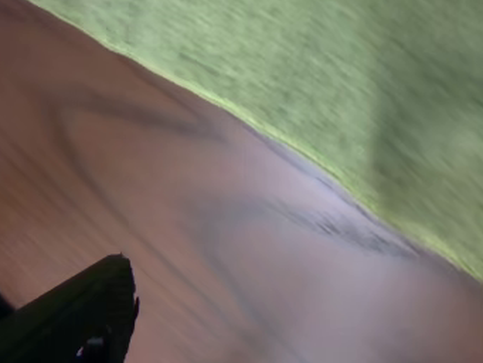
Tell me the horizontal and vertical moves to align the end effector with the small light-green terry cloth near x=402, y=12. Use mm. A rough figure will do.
Right 26 millimeters, then up 47 millimeters

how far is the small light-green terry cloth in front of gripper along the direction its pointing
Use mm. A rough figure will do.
Around 53 millimeters

